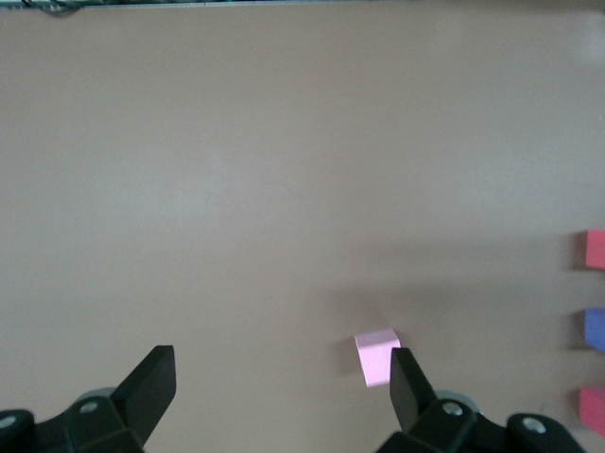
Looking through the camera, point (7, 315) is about 62.5 cm away.
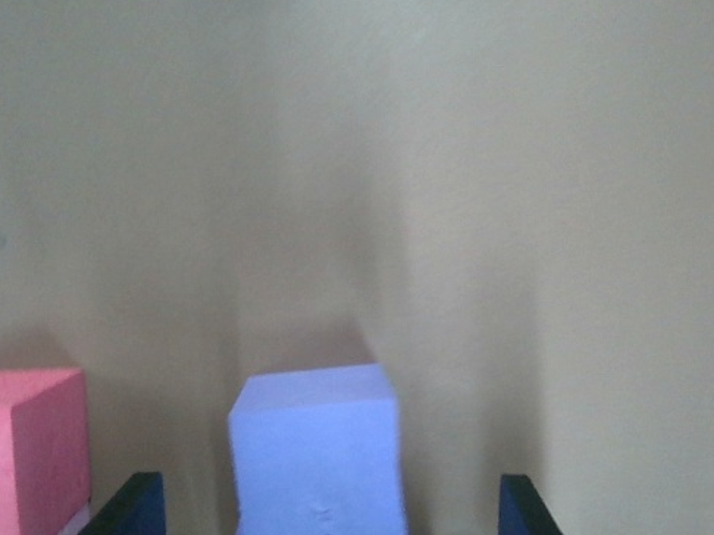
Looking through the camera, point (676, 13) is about 26.1 cm away.
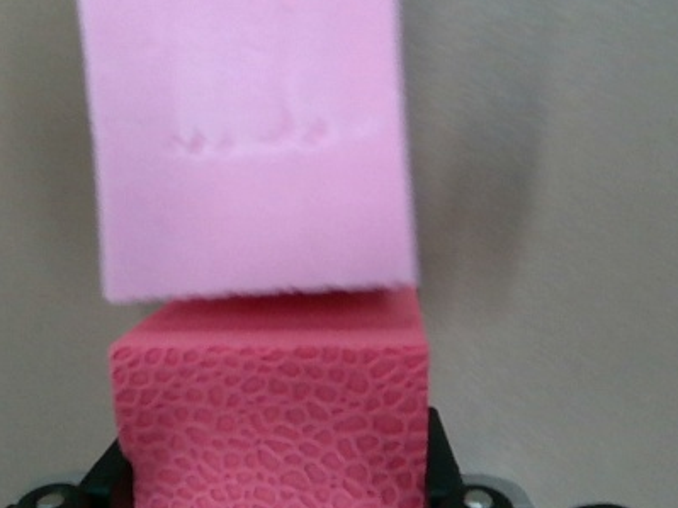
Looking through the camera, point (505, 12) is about 16.9 cm away.
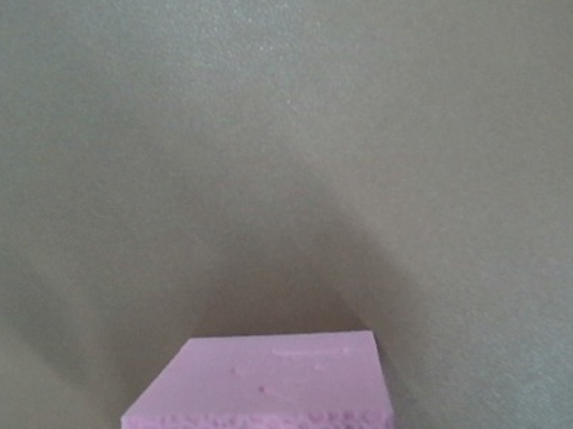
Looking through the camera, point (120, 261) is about 18.5 cm away.
